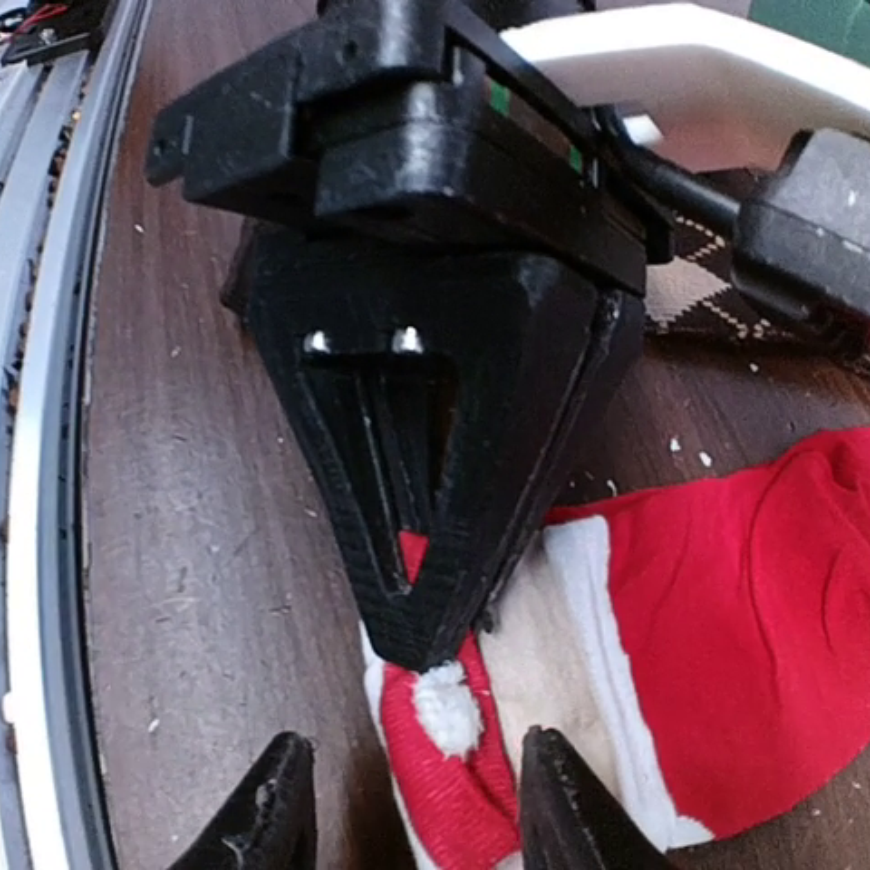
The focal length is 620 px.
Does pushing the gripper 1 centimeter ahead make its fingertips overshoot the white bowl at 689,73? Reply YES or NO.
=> NO
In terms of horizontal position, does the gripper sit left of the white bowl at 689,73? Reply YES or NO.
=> YES
